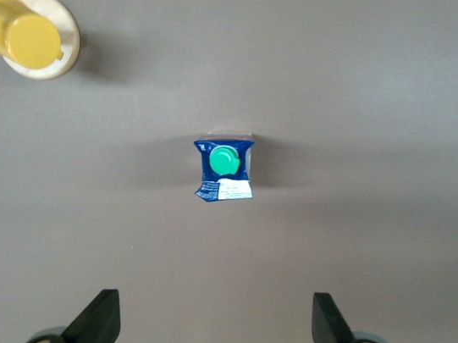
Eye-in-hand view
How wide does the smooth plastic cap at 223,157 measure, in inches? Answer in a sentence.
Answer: The true width of the smooth plastic cap at 223,157 is 1.4 in.
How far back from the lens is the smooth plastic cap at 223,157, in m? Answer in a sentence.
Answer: Measured from the camera, the smooth plastic cap at 223,157 is 0.371 m away.
